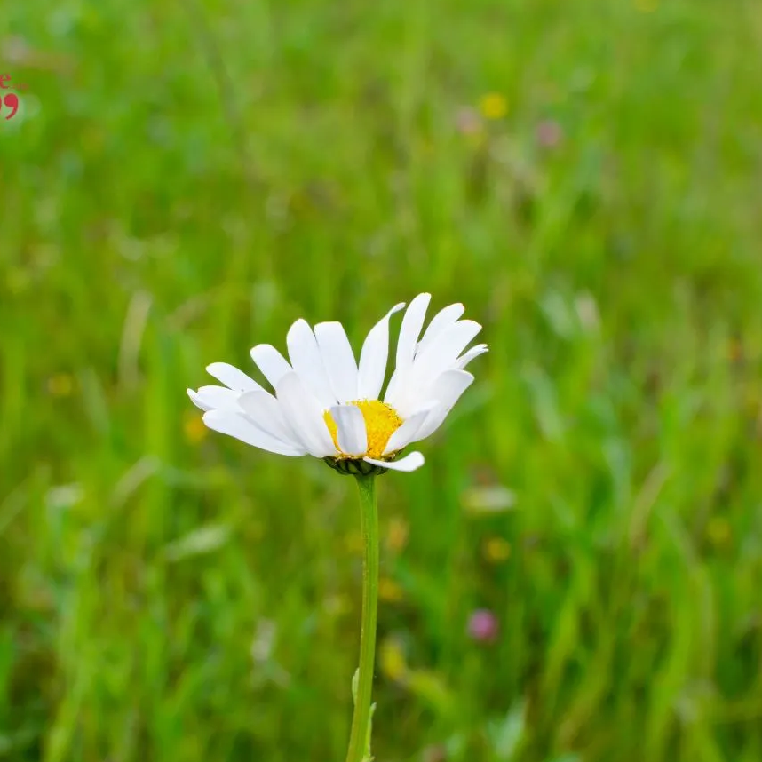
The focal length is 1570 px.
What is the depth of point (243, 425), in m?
0.245
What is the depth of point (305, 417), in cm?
24.3
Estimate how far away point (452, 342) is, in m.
0.258
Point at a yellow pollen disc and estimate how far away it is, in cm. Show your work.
Pixel: (373, 427)
Edge pixels: (333, 440), (399, 417)
Size in the image = sqrt((399 - 333)**2 + (440 - 417)**2) = 70 px
Real size ~ 1.2 cm
Distance = focal length * real size / size in the image = 1570 * 1.2 / 70 = 26.9 cm
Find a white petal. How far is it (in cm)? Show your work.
Pixel: (408, 343)
Edge pixels: (389, 401), (423, 292)
Size in the image = sqrt((423 - 389)**2 + (401 - 292)**2) = 114 px
Real size ~ 2.0 cm
Distance = focal length * real size / size in the image = 1570 * 2.0 / 114 = 27.5 cm
